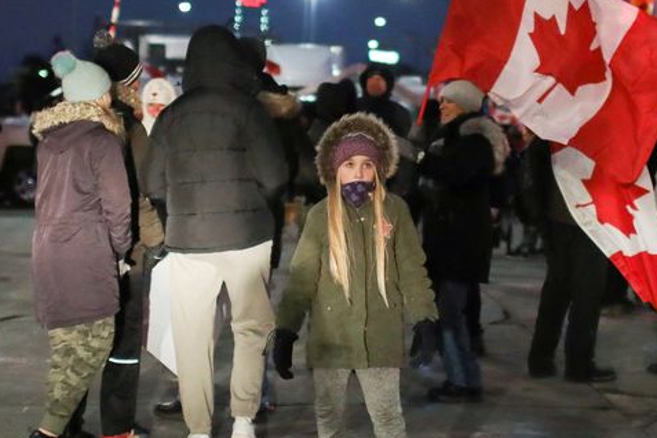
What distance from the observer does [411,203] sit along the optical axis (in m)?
10.3

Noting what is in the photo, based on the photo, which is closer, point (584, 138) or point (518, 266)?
point (584, 138)

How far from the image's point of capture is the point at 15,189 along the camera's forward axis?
962 inches

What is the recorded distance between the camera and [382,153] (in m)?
6.15

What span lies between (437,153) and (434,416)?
1597mm

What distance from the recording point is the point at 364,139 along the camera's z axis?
6090 millimetres

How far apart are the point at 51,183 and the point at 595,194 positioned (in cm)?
338

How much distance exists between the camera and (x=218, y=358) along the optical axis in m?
9.80

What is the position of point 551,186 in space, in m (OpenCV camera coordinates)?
(1.37, -0.20, 9.00)

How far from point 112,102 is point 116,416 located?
155 cm

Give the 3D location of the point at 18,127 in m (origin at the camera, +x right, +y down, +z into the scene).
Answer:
(-5.17, -1.53, 24.62)

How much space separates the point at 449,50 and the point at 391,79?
2252 mm

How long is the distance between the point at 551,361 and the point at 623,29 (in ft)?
7.35

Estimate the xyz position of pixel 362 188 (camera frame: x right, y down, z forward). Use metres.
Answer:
(0.14, -0.13, 6.03)

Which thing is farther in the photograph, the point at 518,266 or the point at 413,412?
the point at 518,266

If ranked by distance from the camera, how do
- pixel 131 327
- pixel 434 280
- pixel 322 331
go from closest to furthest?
pixel 322 331 < pixel 131 327 < pixel 434 280

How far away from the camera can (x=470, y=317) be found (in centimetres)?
965

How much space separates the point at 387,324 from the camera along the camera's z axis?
6.02 meters

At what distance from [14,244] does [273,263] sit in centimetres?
959

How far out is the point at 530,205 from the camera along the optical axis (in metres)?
9.14

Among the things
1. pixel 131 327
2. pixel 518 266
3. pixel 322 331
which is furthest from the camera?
pixel 518 266

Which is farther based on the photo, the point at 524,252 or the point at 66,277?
the point at 524,252

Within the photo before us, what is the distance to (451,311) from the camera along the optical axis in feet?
27.8
